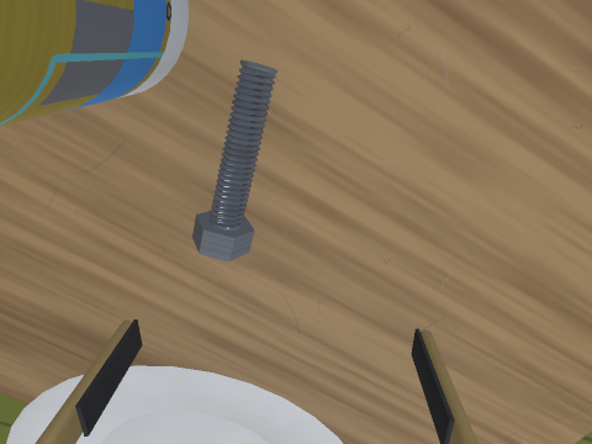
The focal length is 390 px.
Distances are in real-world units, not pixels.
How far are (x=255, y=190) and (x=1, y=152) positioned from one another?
0.094m

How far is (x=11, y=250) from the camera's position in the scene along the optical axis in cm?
16.1

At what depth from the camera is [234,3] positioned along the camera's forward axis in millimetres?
118

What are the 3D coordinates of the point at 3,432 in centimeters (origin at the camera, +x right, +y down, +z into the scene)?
(-15.9, 11.4, 21.1)

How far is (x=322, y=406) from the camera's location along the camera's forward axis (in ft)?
0.609

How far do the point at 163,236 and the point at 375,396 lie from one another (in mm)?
121

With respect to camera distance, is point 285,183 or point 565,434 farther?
point 565,434

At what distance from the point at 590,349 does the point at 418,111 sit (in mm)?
128

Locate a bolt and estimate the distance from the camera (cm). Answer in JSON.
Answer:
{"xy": [237, 168], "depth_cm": 12.5}

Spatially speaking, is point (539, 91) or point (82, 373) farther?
point (82, 373)

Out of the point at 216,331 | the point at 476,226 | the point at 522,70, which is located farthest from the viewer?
the point at 216,331

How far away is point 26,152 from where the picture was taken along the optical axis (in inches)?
5.61

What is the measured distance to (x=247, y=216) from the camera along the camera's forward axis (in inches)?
5.79

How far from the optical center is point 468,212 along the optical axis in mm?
140

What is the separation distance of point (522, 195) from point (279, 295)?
0.326 feet

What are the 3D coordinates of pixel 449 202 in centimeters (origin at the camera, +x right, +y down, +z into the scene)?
(5.6, -0.7, 13.9)

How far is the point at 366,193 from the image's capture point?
140mm

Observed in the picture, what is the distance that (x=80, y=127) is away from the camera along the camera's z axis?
0.451 feet
